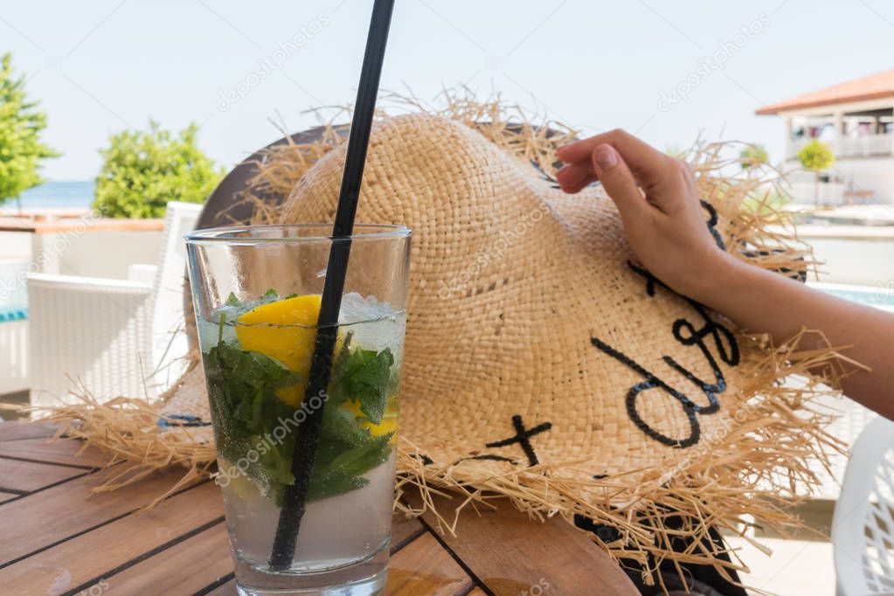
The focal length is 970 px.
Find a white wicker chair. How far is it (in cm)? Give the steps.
Location: (110, 325)
Edge pixels: (31, 391), (201, 207)
Size in pixels = √((201 - 31)² + (391 - 207)²) = 251 px
Actual size ≈ 75.0 cm
Distance from the camera = focal length · actual size / size in pixels = 970 · 75.0 / 251 = 289.8 cm
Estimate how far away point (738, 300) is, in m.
1.20
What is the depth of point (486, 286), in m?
1.16
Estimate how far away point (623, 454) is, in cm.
103.8
